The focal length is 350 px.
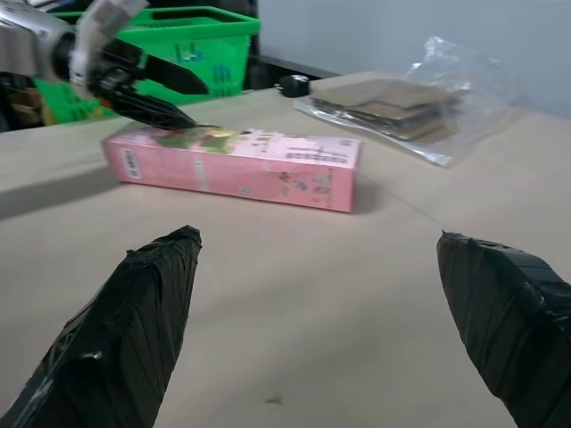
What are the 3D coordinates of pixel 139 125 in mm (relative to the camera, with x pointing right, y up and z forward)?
(-159, 101, 392)

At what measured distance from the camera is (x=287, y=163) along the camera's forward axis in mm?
322

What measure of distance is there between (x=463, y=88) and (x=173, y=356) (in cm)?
63.7

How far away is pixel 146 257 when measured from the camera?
0.075 m

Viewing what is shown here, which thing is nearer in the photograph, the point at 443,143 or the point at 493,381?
the point at 493,381

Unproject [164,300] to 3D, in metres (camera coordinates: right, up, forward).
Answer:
(-0.025, -0.018, 0.074)

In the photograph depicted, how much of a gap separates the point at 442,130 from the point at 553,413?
0.446m

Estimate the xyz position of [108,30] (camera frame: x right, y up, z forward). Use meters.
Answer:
(-0.157, 0.169, 0.316)

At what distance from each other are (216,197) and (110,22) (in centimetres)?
18.5

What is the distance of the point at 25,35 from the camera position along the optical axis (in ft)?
1.028

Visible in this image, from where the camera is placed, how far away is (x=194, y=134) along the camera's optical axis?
0.365 meters

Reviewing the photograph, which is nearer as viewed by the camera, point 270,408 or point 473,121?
point 270,408

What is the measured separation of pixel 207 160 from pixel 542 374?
0.318 metres

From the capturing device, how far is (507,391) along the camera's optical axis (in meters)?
0.068

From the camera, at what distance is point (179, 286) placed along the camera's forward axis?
3.35 inches

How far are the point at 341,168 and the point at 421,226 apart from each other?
0.286ft

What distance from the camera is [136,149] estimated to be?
1.184 ft

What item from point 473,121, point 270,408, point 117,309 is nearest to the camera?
point 117,309

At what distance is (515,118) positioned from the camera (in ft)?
1.713

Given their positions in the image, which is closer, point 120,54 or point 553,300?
point 553,300

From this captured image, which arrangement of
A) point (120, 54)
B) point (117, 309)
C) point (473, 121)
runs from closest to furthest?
point (117, 309)
point (120, 54)
point (473, 121)

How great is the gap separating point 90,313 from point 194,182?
31.3 centimetres

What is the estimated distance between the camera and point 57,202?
35.0 cm
